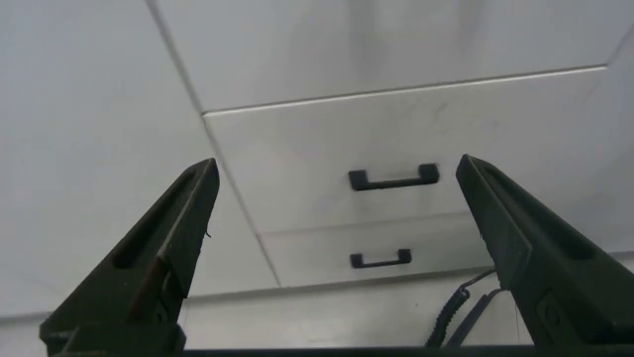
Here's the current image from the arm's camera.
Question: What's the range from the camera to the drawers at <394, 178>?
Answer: 38 cm

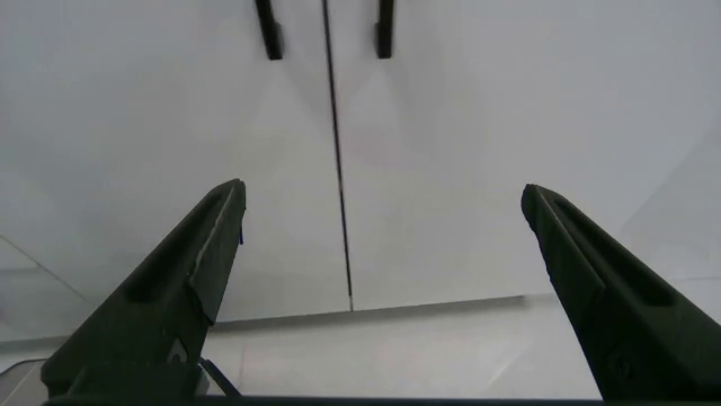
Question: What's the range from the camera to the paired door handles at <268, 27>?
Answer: 24 cm

